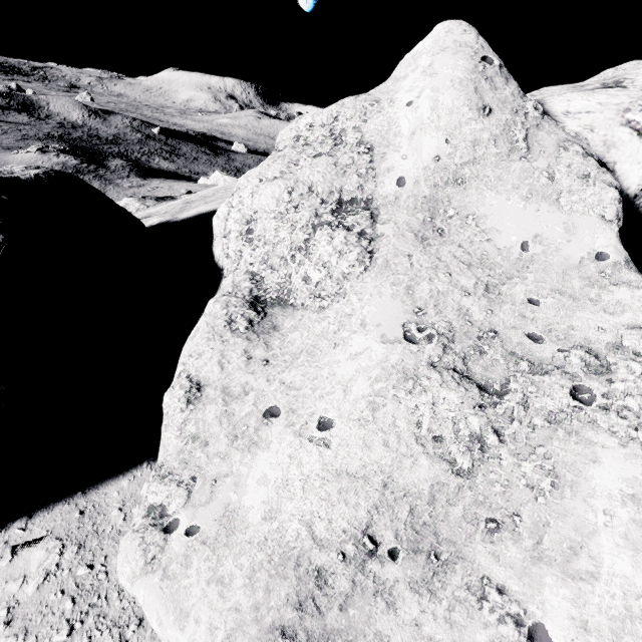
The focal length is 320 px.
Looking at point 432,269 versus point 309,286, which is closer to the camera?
point 432,269

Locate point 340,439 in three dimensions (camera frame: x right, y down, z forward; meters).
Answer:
(0.10, 0.58, 1.56)

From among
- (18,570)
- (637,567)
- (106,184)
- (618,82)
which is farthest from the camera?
(106,184)

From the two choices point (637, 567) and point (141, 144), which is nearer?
point (637, 567)

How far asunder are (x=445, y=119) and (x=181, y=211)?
3959 mm

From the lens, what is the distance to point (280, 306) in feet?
7.48

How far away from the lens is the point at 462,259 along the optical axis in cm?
212

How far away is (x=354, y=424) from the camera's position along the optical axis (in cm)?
160

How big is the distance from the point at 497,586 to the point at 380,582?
434mm

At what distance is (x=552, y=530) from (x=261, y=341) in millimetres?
1681

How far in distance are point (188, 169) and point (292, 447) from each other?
83852 millimetres

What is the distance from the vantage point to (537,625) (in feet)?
3.68

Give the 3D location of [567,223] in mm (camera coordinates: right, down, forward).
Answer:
(1569, -623, 2045)

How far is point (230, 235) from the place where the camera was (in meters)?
2.66

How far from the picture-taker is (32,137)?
61125 mm

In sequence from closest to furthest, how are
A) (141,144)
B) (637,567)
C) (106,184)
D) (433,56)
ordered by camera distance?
(637,567) < (433,56) < (106,184) < (141,144)

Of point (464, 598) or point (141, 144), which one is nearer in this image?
point (464, 598)

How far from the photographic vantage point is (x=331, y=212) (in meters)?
2.33

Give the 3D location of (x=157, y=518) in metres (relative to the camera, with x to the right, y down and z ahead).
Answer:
(-0.78, 0.94, 1.53)

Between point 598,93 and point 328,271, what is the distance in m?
3.32

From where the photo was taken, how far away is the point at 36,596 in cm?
170

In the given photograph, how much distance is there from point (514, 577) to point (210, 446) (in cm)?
143

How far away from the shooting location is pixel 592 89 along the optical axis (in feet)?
10.6
